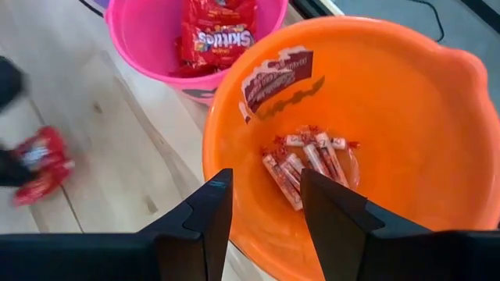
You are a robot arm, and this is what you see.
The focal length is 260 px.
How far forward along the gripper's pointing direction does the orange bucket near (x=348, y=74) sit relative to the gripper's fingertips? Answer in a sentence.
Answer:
That'd be 4.3in.
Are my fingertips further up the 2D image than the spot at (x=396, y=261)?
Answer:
Yes.
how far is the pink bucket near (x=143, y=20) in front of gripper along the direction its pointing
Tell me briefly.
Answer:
6.6in or so.
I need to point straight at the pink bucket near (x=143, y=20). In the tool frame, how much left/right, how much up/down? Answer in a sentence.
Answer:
Move 4.4in left and 3.0in up.
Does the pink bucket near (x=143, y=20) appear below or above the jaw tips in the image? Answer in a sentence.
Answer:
The pink bucket near (x=143, y=20) appears above the jaw tips in the image.
